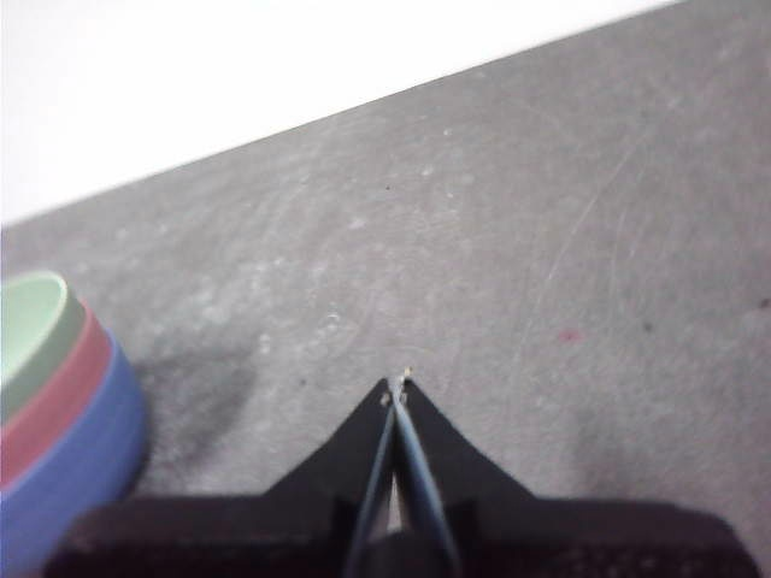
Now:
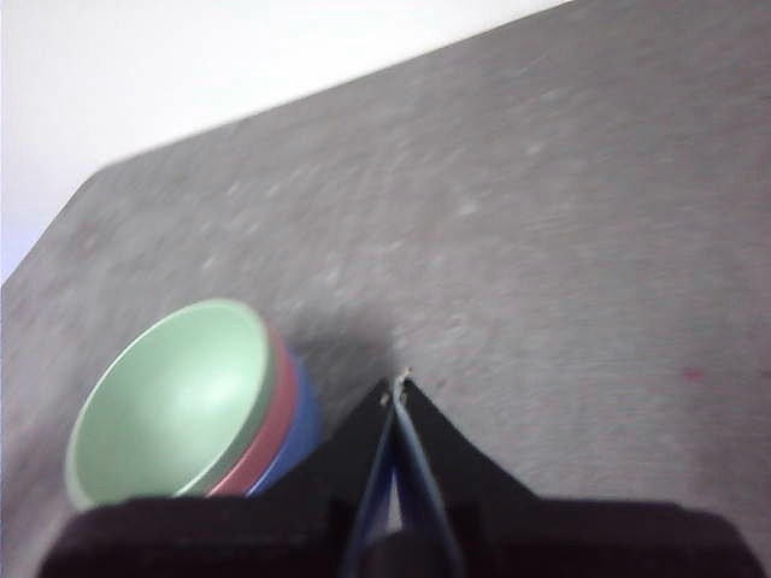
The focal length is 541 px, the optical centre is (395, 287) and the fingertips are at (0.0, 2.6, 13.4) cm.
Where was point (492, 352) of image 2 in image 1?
[362, 344]
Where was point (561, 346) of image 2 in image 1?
[436, 328]
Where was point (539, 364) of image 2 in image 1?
[411, 348]
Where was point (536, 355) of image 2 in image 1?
[409, 341]
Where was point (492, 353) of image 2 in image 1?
[362, 345]
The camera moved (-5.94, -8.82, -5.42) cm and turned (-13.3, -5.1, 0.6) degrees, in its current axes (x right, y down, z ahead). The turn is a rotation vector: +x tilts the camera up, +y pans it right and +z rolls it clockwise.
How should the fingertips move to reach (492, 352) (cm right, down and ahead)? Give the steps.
Match in image 1: (362, 344)
Lens distortion: small
Corrected for the turn = (362, 344) rotated by (13.3, 5.1, -0.6) degrees = (410, 218)
Parallax in y = 218 − 352 = -134 px
Pixels from centre = 218 − 287 = -69 px
Depth = (focal length × move down − pixels from centre × move ahead) / parallax = (541 × (-8.82) − (-69) × (-5.42)) / (-134) = (-4771.62 − 373.98) / (-134) = -5145.6 / (-134) = 38.4 cm
Right of the camera = (x − centre x) × depth / focal length = (492 − 395) × 38.4 / 541 = 6.9 cm
Down from the camera = (y − centre y) × depth / focal length = (352 − 287) × 38.4 / 541 = 4.6 cm
Offset = (right, down, depth) − fingertips = (6.9, 4.6, 38.4) − (0.0, 2.6, 13.4) = (6.9, 2.0, 25.0) cm
Between the fingers? no
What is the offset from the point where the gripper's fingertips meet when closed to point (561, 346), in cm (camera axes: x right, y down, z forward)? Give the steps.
Match in image 1: (436, 328)
Lens distortion: small
Corrected for the turn = (436, 328) rotated by (13.3, 5.1, -0.6) degrees = (486, 201)
Parallax in y = 201 − 346 = -145 px
Pixels from centre = 201 − 287 = -86 px
Depth = (focal length × move down − pixels from centre × move ahead) / parallax = (541 × (-8.82) − (-86) × (-5.42)) / (-145) = (-4771.62 − 466.12) / (-145) = -5237.74 / (-145) = 36.1 cm
Right of the camera = (x − centre x) × depth / focal length = (561 − 395) × 36.1 / 541 = 11.1 cm
Down from the camera = (y − centre y) × depth / focal length = (346 − 287) × 36.1 / 541 = 3.9 cm
Offset = (right, down, depth) − fingertips = (11.1, 3.9, 36.1) − (0.0, 2.6, 13.4) = (11.1, 1.3, 22.7) cm
Between the fingers? no
